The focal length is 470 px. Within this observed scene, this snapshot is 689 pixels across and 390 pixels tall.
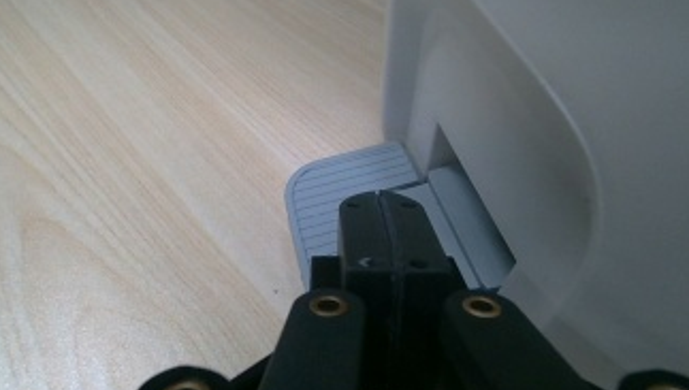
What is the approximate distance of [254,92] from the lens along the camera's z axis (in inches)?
6.63

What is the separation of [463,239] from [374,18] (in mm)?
137

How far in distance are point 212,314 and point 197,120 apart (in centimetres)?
7.2

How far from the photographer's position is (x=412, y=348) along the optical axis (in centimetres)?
7.5

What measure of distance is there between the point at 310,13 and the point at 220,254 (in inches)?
4.85

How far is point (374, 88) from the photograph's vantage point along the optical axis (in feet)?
0.57

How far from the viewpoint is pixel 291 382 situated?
5.4cm

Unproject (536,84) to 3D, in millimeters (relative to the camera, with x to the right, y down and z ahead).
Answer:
(24, -14, 60)

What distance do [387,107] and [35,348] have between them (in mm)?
105

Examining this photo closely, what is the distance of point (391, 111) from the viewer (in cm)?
12.1

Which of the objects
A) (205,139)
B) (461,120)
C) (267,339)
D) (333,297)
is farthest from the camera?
(205,139)

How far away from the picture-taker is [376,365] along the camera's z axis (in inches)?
2.98

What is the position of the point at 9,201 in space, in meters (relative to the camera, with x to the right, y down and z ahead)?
(-0.100, 0.002, 0.134)

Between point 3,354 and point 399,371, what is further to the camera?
point 3,354

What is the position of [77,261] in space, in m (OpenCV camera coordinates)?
(-0.073, 0.018, 0.123)

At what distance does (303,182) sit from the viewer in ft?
0.37

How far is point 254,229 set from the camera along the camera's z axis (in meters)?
0.13

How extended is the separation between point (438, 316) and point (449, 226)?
0.03m

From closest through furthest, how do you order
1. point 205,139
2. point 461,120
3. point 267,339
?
1. point 461,120
2. point 267,339
3. point 205,139

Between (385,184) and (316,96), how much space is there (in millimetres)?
70

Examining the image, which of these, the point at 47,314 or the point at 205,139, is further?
the point at 205,139

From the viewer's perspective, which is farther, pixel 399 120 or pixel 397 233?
pixel 399 120

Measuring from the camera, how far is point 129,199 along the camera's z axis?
13.6cm
